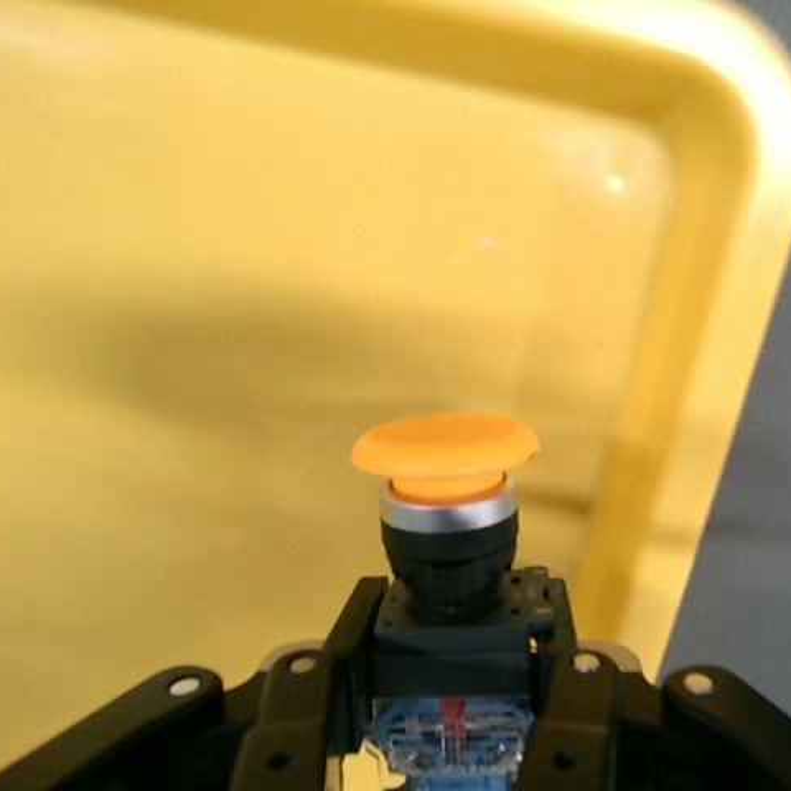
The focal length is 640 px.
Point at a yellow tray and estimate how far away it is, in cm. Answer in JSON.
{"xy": [262, 231], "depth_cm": 17.8}
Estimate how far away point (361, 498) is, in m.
0.199
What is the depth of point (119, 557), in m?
0.207
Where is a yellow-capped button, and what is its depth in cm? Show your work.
Pixel: (454, 457)
Edge pixels: (353, 458), (528, 458)
Size in pixels = 528 - 353 = 175 px
True size ≈ 3.6 cm
Depth = focal length × true size / size in pixels = 640 × 3.6 / 175 = 13.2 cm
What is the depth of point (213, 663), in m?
0.217
